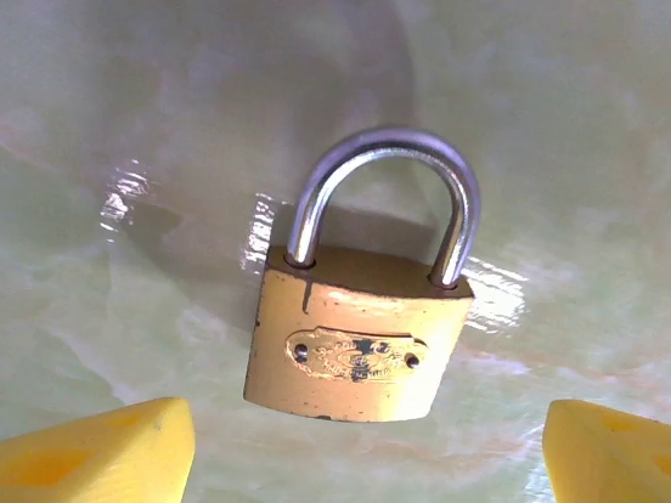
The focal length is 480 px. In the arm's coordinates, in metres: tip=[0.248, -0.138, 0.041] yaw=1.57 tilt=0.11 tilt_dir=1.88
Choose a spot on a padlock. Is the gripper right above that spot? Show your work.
Padlock: pixel (357, 328)
Where the gripper would land: (362, 354)
Gap right in the picture: about -0.001 m
Gap up in the picture: about 0.006 m
Picture right, in the arm's axes = (cos(yaw), sin(yaw)) = (cos(1.57), sin(1.57)) = (0.001, 1.000)
Picture up, in the arm's axes = (-sin(yaw), cos(yaw)) = (-1.000, 0.001)
Move = gap right * picture right + gap up * picture up = -0.001 * (0.001, 1.000) + 0.006 * (-1.000, 0.001) = (-0.006, -0.001) m
Goal = tip + move = (0.248, -0.138) + (-0.006, -0.001) = (0.242, -0.139) m
Length of the move = sqrt((-0.006)^2 + (-0.001)^2) = 0.006 m
Lined up (within 0.02 m)? 0.006 < 0.02, so yes
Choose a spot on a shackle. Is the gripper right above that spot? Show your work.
Shackle: pixel (368, 146)
Where the gripper would land: (362, 354)
Gap right in the picture: about 0.002 m
Gap up in the picture: about 0.044 m
Picture right, in the arm's axes = (cos(yaw), sin(yaw)) = (cos(1.57), sin(1.57)) = (0.001, 1.000)
Picture up, in the arm's axes = (-sin(yaw), cos(yaw)) = (-1.000, 0.001)
Move = gap right * picture right + gap up * picture up = 0.002 * (0.001, 1.000) + 0.044 * (-1.000, 0.001) = (-0.044, 0.002) m
Goal = tip + move = (0.248, -0.138) + (-0.044, 0.002) = (0.204, -0.136) m
Length of the move = sqrt((-0.044)^2 + 0.002^2) = 0.044 m
Lined up (within 0.02 m)? 0.044 >= 0.02, so no
